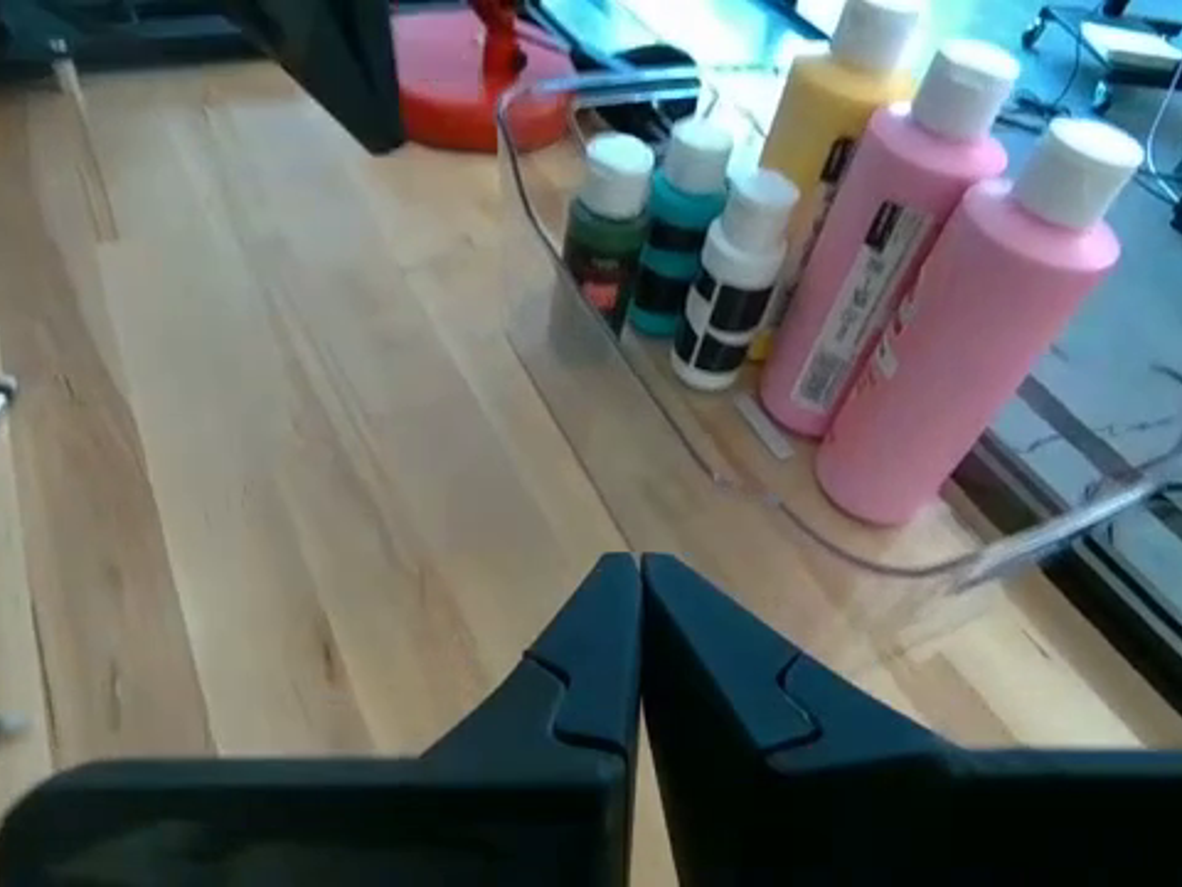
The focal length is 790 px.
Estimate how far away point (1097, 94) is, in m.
3.004
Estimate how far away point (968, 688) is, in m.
0.295
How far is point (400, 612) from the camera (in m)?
0.283
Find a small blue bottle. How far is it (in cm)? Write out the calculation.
Position in the image: (690, 176)
Edge pixels: (661, 335), (701, 122)
Span in pixels = √((701 - 661)² + (335 - 122)²) = 217 px
Real span ≈ 10.0 cm
Depth = focal length · real span / span in pixels = 790 · 10.0 / 217 = 36.4 cm
